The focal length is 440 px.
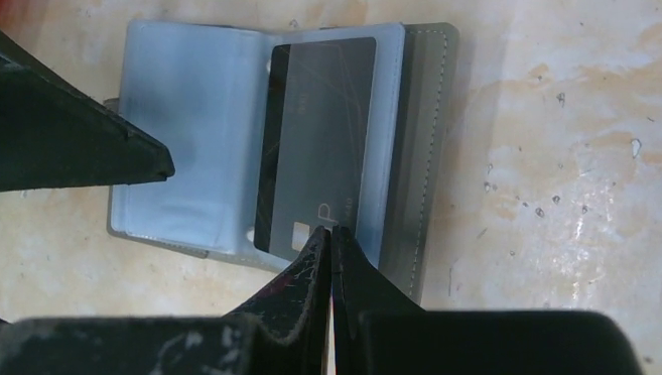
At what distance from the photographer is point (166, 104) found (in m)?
0.19

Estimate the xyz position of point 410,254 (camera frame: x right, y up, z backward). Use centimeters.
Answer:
(2.9, -2.4, -16.0)

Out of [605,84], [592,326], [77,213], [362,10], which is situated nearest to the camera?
[592,326]

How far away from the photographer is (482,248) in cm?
16.7

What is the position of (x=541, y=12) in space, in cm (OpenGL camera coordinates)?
(7.8, 6.5, -15.6)

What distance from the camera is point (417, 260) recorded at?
0.17 m

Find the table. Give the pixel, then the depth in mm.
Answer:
(574,131), 154 mm

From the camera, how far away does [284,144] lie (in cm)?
17.2

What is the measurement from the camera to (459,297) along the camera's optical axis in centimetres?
17.0

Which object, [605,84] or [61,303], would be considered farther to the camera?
[61,303]

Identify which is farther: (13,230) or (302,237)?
(13,230)

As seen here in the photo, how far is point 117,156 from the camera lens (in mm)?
161

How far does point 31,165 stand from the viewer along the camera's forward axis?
6.30 inches

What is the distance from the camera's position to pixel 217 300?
0.673 ft

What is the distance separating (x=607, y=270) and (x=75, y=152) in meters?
0.20

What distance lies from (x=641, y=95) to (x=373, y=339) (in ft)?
0.53

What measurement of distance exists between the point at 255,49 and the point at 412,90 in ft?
0.23

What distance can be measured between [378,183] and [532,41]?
0.262 ft
